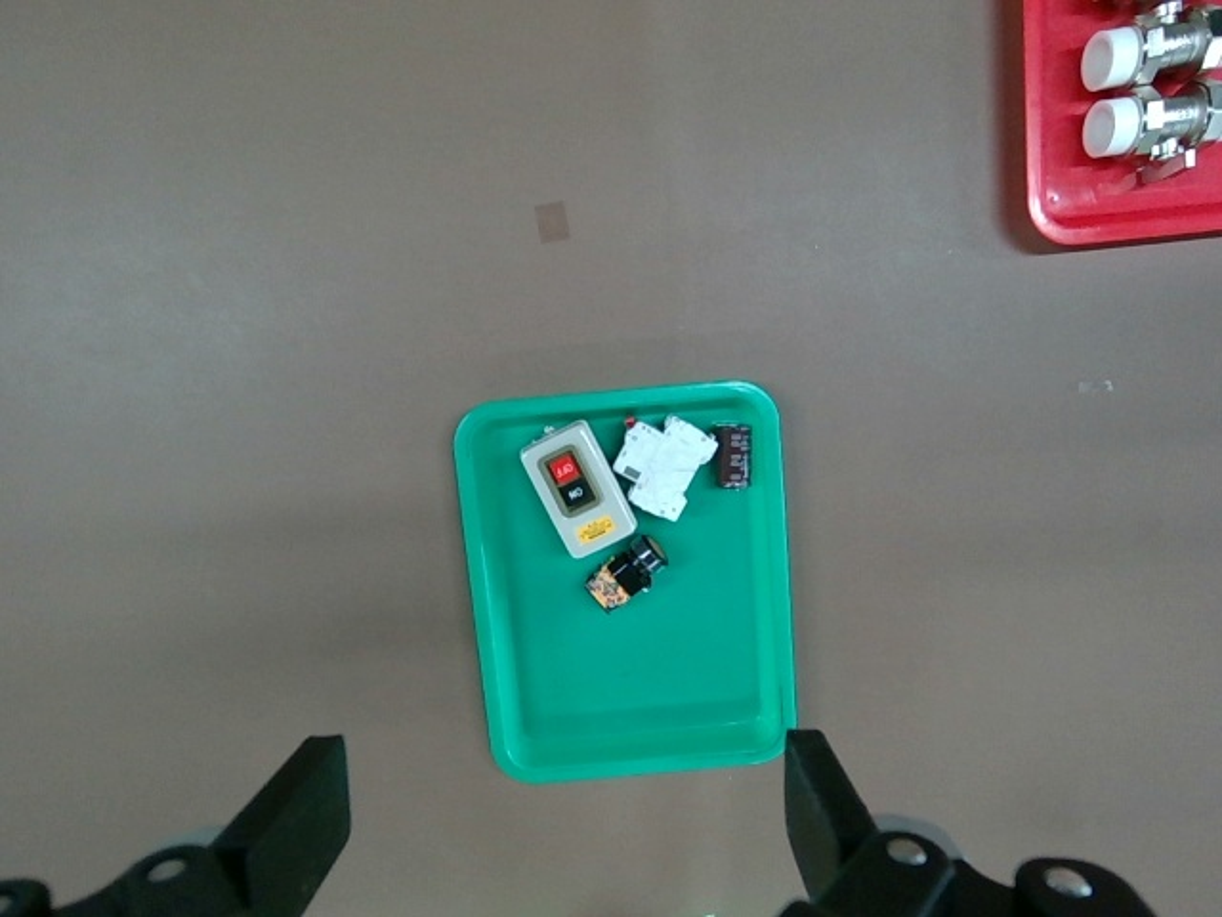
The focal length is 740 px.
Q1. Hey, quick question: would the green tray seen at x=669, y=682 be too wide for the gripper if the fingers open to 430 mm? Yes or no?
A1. no

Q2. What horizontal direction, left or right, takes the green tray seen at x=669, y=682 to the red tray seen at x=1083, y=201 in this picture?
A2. right

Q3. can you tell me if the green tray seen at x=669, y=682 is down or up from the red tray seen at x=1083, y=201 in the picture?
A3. down

